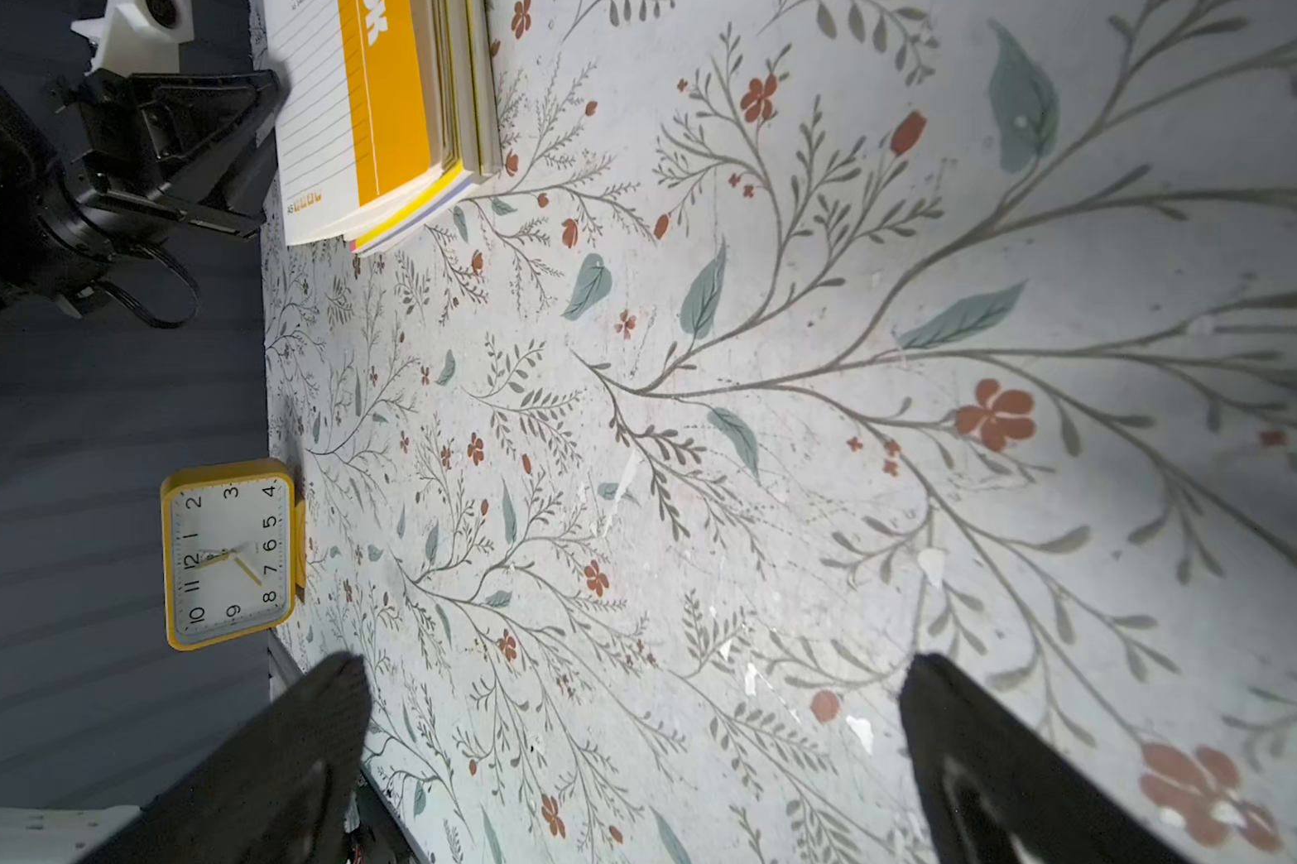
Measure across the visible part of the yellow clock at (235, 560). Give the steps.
True size ≈ 15.5 cm
Edges: (230, 464), (239, 636)
Size in pixels = √((239 − 230)² + (636 − 464)²) = 172 px
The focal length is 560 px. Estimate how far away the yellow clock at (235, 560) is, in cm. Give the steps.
Depth = focal length × true size / size in pixels = 560 × 15.5 / 172 = 50.5 cm
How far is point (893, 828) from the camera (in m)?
0.154
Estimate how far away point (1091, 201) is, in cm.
11.9
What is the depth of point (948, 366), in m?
0.140
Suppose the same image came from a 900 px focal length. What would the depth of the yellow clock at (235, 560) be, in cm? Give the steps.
Depth = focal length × true size / size in pixels = 900 × 15.5 / 172 = 81.1 cm
